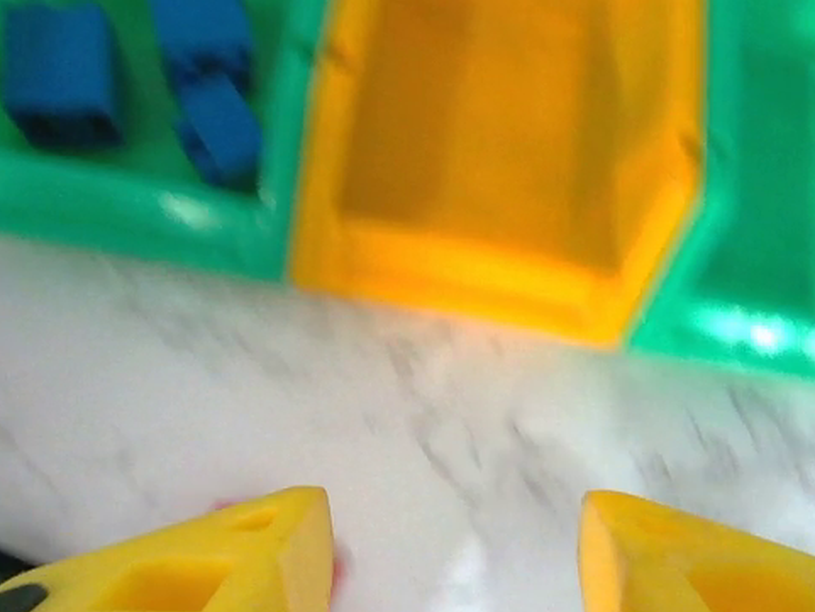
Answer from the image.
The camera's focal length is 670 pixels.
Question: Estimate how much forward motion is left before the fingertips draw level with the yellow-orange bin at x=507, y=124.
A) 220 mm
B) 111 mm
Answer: A) 220 mm

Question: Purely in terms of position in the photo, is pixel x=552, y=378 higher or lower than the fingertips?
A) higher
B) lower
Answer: A) higher

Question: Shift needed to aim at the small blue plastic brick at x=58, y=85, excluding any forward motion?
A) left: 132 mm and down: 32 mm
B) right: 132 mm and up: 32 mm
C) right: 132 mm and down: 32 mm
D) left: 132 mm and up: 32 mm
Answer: D) left: 132 mm and up: 32 mm

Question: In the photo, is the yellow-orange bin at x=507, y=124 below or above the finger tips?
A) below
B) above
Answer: B) above

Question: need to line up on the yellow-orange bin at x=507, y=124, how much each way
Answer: Right: 20 mm and up: 4 mm.

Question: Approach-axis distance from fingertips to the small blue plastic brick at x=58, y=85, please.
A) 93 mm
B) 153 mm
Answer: B) 153 mm

